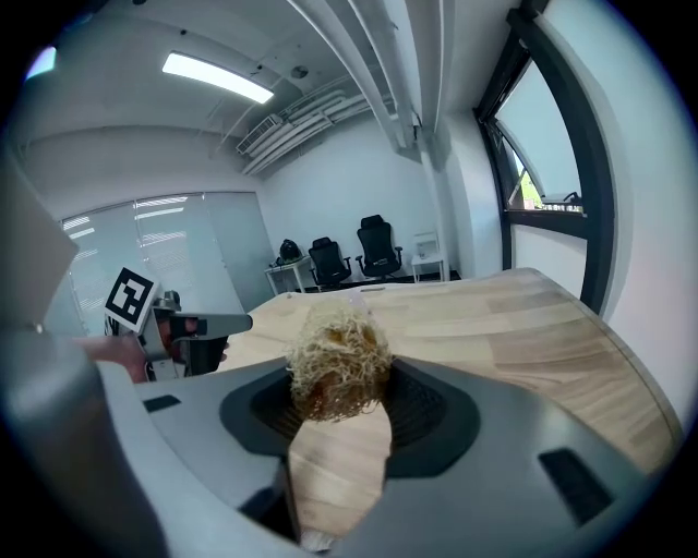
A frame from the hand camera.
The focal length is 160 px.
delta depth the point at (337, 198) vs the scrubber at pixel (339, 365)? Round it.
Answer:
About 2.5 meters further away.
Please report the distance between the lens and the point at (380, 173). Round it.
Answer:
Somewhere near 2.2 meters.
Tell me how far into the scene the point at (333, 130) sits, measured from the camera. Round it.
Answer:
The depth is 2.2 meters.
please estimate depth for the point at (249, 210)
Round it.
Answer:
Roughly 2.9 meters from the viewpoint.
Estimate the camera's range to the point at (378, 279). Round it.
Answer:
2.5 meters.
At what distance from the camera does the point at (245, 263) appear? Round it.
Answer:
Roughly 2.8 meters from the viewpoint.
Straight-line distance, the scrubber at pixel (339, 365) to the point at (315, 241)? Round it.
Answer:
Estimated: 2.9 meters.
